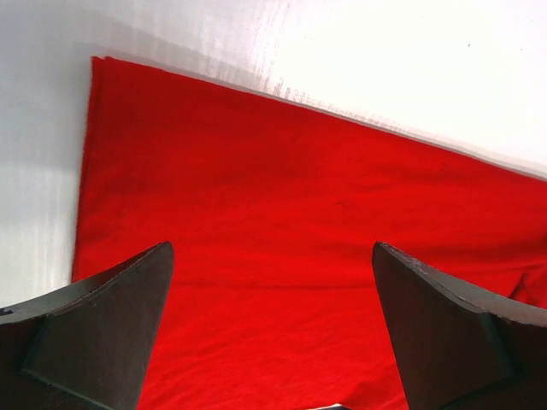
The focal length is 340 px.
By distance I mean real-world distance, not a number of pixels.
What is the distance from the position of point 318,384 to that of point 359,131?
28.5 centimetres

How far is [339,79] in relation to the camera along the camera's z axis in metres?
0.171

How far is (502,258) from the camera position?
0.315m

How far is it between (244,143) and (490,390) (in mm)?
141

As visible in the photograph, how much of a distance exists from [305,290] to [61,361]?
20.0 centimetres

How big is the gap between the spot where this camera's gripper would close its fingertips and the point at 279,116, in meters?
0.068

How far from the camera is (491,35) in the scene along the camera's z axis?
7.17 inches

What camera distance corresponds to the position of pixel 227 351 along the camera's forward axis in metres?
0.275

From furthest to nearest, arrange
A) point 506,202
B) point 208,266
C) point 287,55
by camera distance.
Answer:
point 506,202 > point 208,266 > point 287,55

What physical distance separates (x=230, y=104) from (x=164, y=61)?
3.4cm

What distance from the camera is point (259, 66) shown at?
0.509 ft

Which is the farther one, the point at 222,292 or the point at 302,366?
the point at 302,366

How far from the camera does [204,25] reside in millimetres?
139

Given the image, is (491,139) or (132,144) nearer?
(132,144)

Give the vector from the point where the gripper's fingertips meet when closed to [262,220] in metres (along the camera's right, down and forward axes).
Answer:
(-0.006, -0.011, 0.058)

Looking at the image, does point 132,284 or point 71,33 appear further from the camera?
point 71,33

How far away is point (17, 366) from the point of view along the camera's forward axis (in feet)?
0.198

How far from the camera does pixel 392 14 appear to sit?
0.159 m

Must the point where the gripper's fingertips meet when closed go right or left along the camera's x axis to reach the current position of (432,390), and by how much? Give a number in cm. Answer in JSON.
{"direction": "right", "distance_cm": 4.5}

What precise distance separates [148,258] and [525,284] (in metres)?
0.392

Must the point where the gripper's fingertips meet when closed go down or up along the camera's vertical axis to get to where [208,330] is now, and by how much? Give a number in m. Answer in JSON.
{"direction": "down", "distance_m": 0.074}

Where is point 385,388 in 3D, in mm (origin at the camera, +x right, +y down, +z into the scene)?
(134, 219, 409)

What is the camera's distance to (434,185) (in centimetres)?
23.3

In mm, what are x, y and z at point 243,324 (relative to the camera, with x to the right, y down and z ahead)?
(-25, 88, 260)

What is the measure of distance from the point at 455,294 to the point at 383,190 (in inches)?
5.57

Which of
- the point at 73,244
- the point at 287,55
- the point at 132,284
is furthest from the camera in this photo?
the point at 73,244

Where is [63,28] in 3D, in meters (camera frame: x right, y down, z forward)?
(-0.081, -0.069, 0.127)
